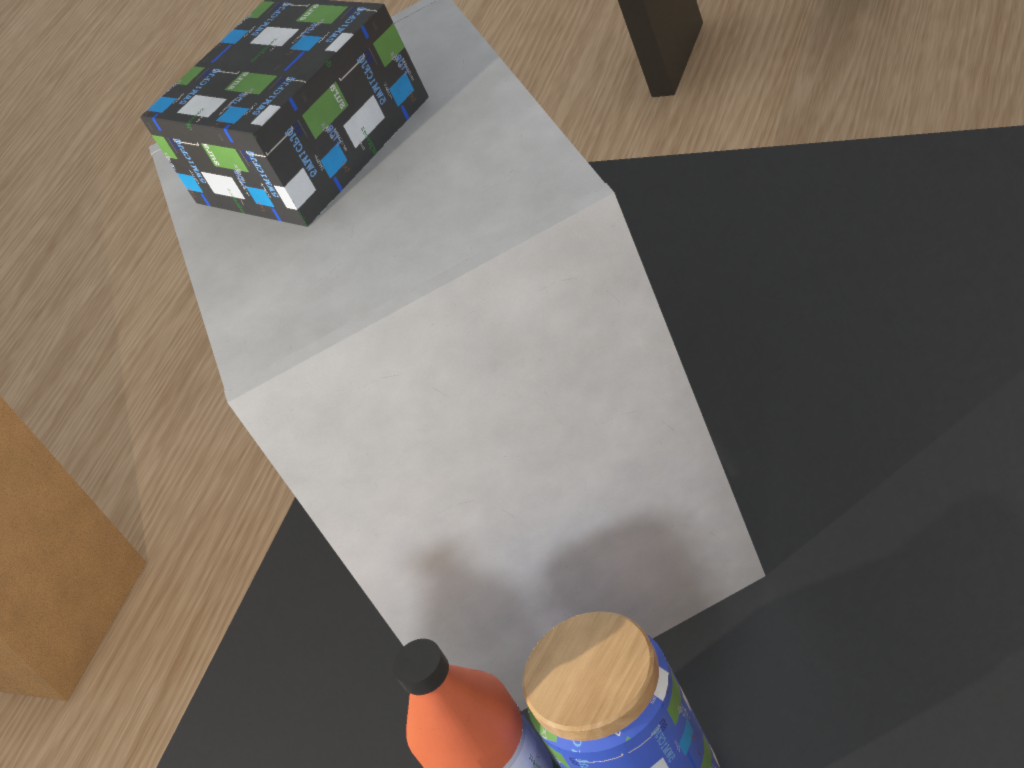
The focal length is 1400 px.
The surface at [37, 228] and the surface at [738, 470]: distance, in metres? Tell me briefly.

Somewhere around 2.418 meters.

please estimate depth for the surface at [197, 152]
In metres, please. Tell me briefly.

0.883 meters from the camera.

I want the one farther from the camera, the jar near [610, 698] or the surface at [518, 701]. Tell me briefly.

The surface at [518, 701] is the farther one.

